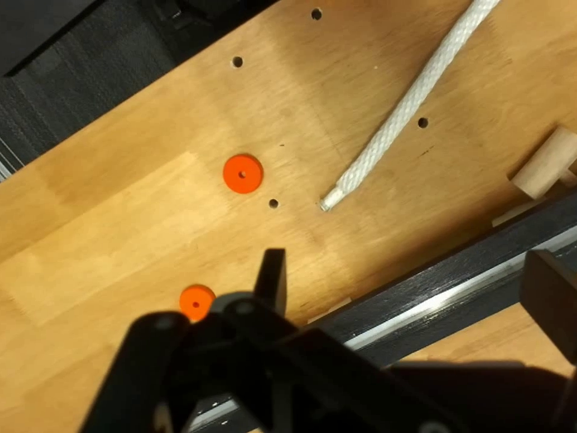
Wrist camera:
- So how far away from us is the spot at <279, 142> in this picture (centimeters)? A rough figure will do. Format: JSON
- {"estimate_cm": 41}
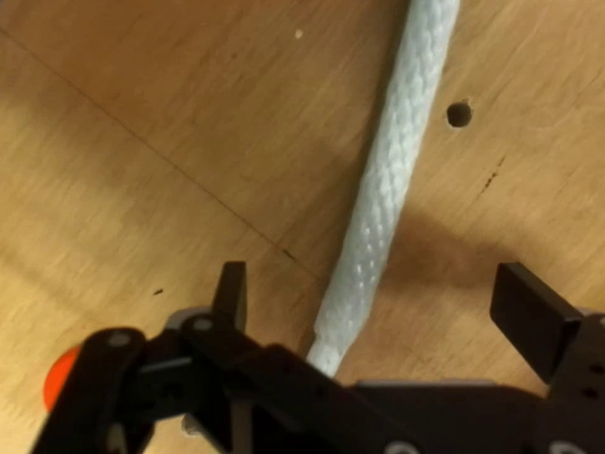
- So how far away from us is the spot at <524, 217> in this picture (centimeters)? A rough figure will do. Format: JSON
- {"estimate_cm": 17}
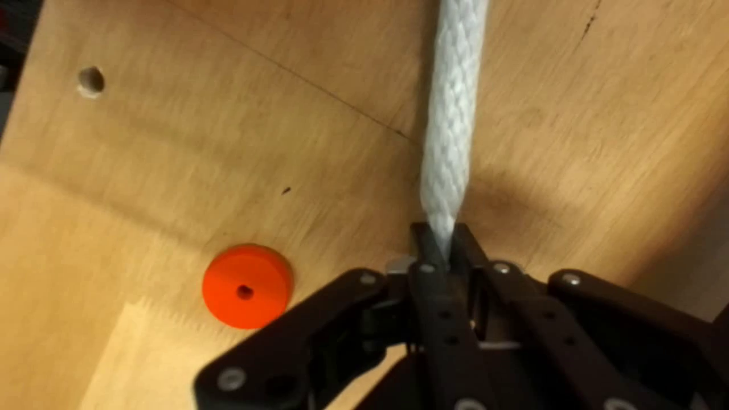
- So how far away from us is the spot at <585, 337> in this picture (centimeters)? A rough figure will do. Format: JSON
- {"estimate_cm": 9}
